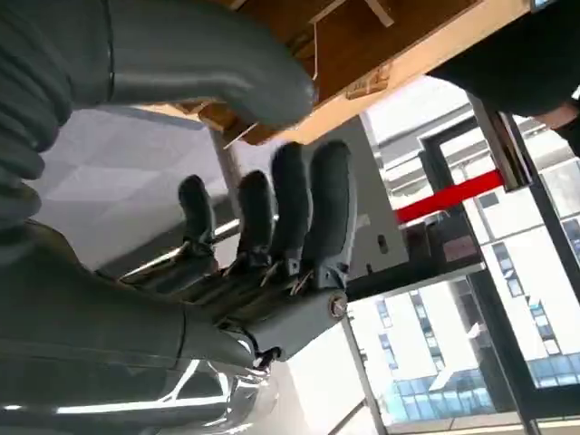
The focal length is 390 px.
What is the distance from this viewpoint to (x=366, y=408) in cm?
368.2

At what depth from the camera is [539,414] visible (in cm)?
289.7

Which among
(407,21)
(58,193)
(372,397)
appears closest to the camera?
(407,21)

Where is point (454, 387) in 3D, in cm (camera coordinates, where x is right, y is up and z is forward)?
(156.3, -161.6, 362.5)

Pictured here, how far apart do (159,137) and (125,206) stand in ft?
3.168

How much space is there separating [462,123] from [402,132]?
0.517 metres

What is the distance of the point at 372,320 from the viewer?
401.7cm

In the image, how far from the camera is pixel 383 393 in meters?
3.932

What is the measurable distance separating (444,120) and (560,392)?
2.278 metres

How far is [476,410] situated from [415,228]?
332.9cm

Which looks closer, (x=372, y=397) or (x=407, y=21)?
(x=407, y=21)

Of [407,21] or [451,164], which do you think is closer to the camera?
[407,21]

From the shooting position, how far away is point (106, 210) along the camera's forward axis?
2.782m

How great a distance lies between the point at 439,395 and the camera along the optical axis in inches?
145.32

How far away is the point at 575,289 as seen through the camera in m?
2.805

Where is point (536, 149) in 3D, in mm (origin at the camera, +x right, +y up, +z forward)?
(1917, 534, 2955)

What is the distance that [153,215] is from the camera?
3.190 metres

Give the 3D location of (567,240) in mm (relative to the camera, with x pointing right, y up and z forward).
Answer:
(2084, -173, 2827)

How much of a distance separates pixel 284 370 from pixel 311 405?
1.160 feet

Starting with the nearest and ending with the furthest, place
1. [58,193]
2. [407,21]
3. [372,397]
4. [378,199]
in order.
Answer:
1. [407,21]
2. [378,199]
3. [58,193]
4. [372,397]

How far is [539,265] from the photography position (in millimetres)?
3042

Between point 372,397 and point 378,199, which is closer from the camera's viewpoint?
point 378,199

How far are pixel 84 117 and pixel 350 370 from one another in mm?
3115
